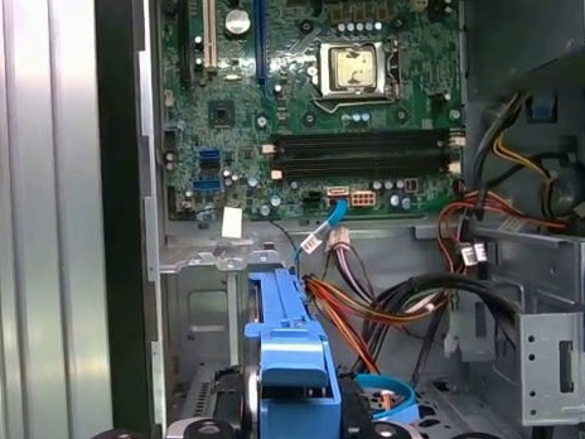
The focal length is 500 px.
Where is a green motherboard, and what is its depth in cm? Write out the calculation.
Pixel: (310, 61)
Edges: (160, 74), (459, 68)
Apparent size = √((459 − 160)² + (74 − 68)²) = 299 px
Actual size ≈ 24.7 cm
Depth = focal length × actual size / apparent size = 500 × 24.7 / 299 = 41.3 cm
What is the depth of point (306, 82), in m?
0.410
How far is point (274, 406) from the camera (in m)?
0.127
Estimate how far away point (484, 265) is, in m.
0.368
